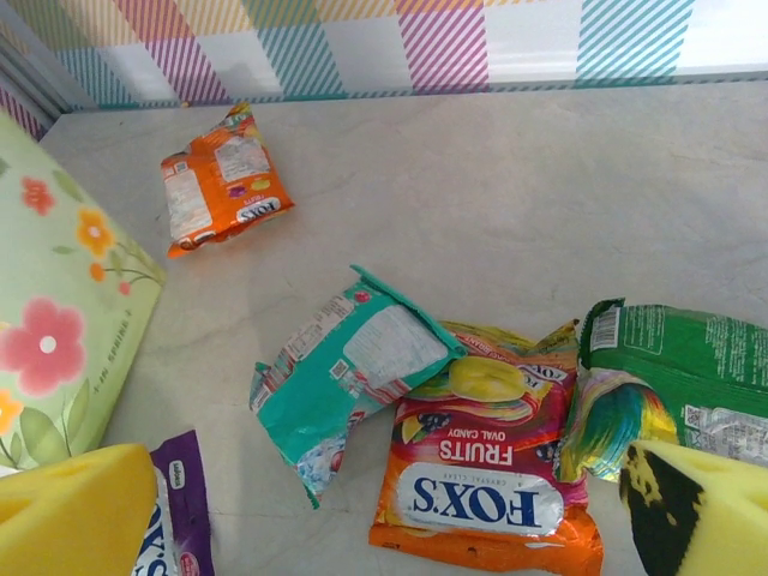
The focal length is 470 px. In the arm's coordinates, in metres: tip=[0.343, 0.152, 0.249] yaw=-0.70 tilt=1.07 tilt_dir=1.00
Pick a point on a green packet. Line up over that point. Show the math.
Green packet: pixel (673, 375)
Going straight down, the gripper lands at: (474, 559)
Offset right in the picture ≈ 0.127 m
Offset up in the picture ≈ 0.087 m
Picture right, in the arm's axes = (cos(yaw), sin(yaw)) = (cos(-0.70), sin(-0.70)) = (0.765, -0.644)
Picture up, in the arm's axes = (-sin(yaw), cos(yaw)) = (0.644, 0.765)
Move = offset right * picture right + offset up * picture up = 0.127 * (0.765, -0.644) + 0.087 * (0.644, 0.765) = (0.153, -0.015) m
New position = tip + move = (0.343, 0.152) + (0.153, -0.015) = (0.496, 0.137) m
Length of the move = sqrt(0.153^2 + (-0.015)^2) = 0.154 m
Lined up already (within 0.02 m)? 0.154 >= 0.02, so no
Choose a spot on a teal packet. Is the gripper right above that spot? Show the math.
Teal packet: pixel (372, 345)
Going straight down, the gripper lands at: (474, 559)
Offset right in the picture ≈ -0.049 m
Offset up in the picture ≈ 0.123 m
Picture right, in the arm's axes = (cos(yaw), sin(yaw)) = (cos(-0.70), sin(-0.70)) = (0.765, -0.644)
Picture up, in the arm's axes = (-sin(yaw), cos(yaw)) = (0.644, 0.765)
Move = offset right * picture right + offset up * picture up = -0.049 * (0.765, -0.644) + 0.123 * (0.644, 0.765) = (0.042, 0.126) m
New position = tip + move = (0.343, 0.152) + (0.042, 0.126) = (0.385, 0.278) m
Length of the move = sqrt(0.042^2 + 0.126^2) = 0.133 m
Lined up (within 0.02 m)? 0.133 >= 0.02, so no
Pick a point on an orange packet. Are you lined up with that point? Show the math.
Orange packet: pixel (225, 189)
Going straight down, the gripper lands at: (474, 559)
Offset right in the picture ≈ -0.201 m
Offset up in the picture ≈ 0.317 m
Picture right, in the arm's axes = (cos(yaw), sin(yaw)) = (cos(-0.70), sin(-0.70)) = (0.765, -0.644)
Picture up, in the arm's axes = (-sin(yaw), cos(yaw)) = (0.644, 0.765)
Move = offset right * picture right + offset up * picture up = -0.201 * (0.765, -0.644) + 0.317 * (0.644, 0.765) = (0.050, 0.372) m
New position = tip + move = (0.343, 0.152) + (0.050, 0.372) = (0.393, 0.524) m
Length of the move = sqrt(0.050^2 + 0.372^2) = 0.375 m
Lined up (within 0.02 m)? 0.375 >= 0.02, so no
